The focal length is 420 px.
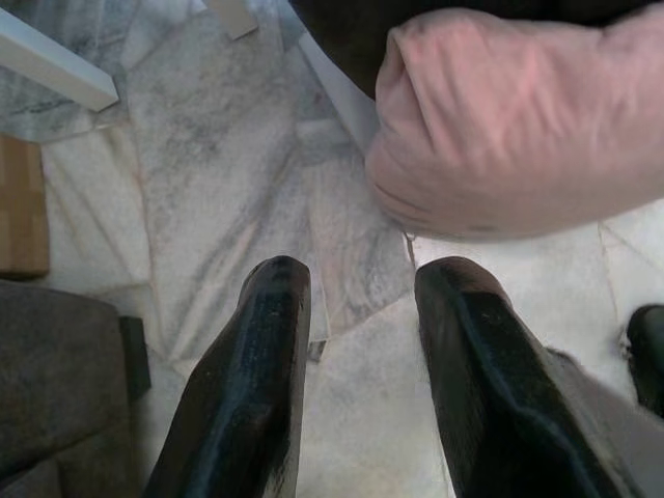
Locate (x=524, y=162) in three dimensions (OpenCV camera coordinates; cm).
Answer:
(15.9, -7.3, 35.2)

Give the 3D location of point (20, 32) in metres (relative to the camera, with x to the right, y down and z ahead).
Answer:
(-0.442, -0.304, 0.588)

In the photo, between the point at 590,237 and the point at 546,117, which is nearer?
the point at 546,117

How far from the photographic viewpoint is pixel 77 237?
0.769 meters

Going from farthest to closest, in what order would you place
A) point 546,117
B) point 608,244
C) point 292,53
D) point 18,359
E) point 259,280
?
point 292,53, point 608,244, point 18,359, point 546,117, point 259,280

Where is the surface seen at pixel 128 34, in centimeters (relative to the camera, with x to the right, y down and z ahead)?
(-38.2, -39.4, 76.8)

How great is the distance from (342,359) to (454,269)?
58.8cm

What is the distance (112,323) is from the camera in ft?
2.033

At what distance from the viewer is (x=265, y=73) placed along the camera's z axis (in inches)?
27.83

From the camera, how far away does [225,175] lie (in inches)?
27.94

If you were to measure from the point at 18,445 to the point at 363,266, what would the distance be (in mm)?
472

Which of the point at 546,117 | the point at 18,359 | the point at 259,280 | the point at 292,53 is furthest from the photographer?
the point at 292,53

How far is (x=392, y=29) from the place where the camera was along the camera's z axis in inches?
13.04

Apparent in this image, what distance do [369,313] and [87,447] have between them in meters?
0.418

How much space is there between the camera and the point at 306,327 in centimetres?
8.3

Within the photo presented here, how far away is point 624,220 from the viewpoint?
0.595m

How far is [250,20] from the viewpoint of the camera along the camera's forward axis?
0.694 m

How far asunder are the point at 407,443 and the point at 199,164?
0.562 meters

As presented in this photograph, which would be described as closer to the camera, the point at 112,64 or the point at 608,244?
the point at 608,244

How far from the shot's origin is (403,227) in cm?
64.5

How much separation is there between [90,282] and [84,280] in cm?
1.5

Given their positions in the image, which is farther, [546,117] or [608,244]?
[608,244]
